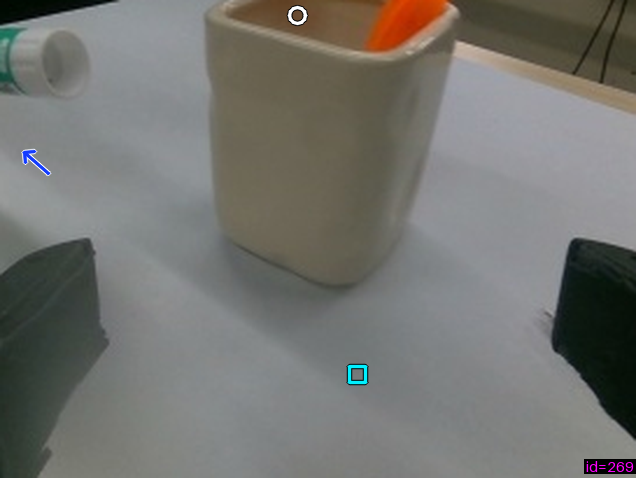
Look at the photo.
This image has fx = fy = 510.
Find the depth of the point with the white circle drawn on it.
22.7 cm
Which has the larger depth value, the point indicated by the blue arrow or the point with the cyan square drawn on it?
the point indicated by the blue arrow
